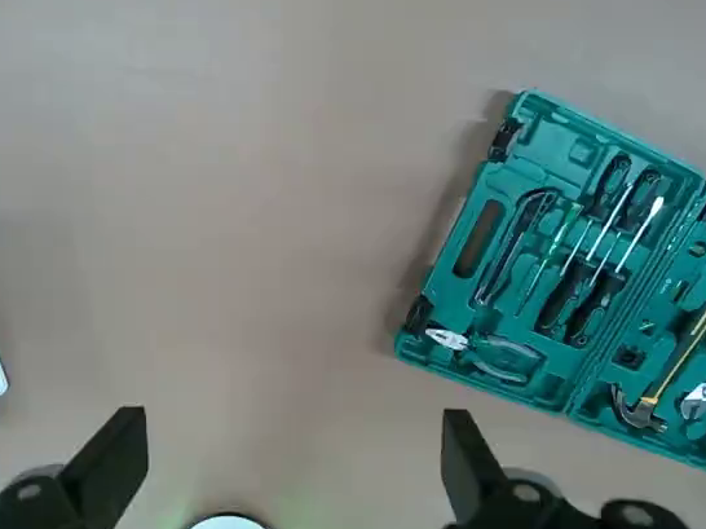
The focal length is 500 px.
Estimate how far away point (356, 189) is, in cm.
60.7
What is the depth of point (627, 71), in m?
0.585
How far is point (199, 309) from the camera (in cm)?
63.8
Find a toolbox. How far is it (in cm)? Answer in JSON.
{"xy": [576, 298], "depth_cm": 62.9}
